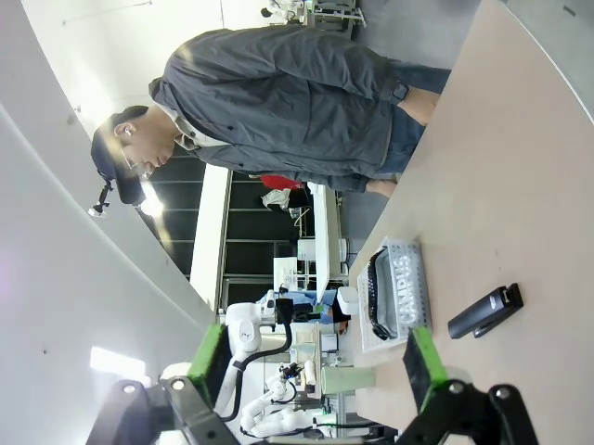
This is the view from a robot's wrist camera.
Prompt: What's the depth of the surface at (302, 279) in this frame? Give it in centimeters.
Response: 468.2

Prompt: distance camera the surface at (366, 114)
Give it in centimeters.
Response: 75.5

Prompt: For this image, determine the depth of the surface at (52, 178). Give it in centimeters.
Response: 172.2

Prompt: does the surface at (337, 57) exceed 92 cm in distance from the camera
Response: No.

